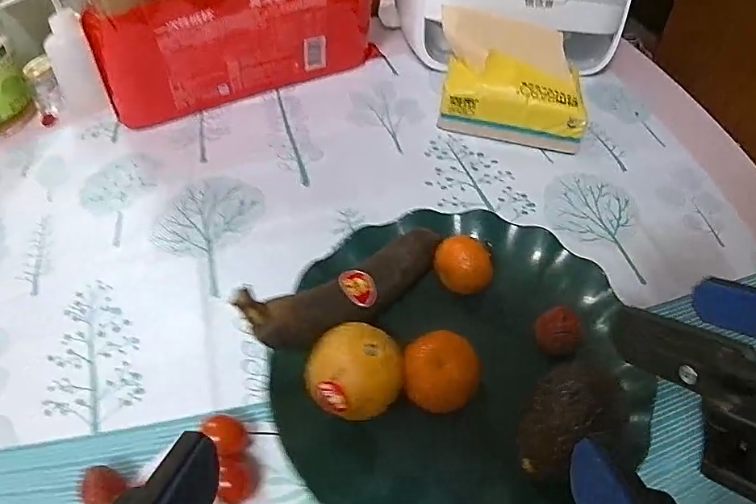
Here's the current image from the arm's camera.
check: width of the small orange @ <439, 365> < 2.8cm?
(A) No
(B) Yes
A
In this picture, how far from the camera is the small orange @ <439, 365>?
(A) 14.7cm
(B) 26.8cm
B
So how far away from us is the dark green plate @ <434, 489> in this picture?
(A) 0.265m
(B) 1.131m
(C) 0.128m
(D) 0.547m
A
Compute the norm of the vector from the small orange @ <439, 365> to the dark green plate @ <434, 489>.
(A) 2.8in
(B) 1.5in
A
